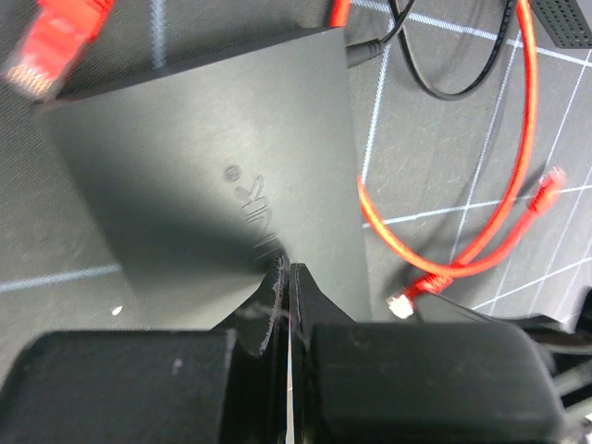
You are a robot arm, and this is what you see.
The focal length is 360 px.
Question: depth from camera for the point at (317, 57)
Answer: 12.5 cm

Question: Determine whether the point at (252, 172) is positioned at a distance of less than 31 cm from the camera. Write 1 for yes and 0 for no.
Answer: 1

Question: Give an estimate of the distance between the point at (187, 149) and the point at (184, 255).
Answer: 3.7 cm

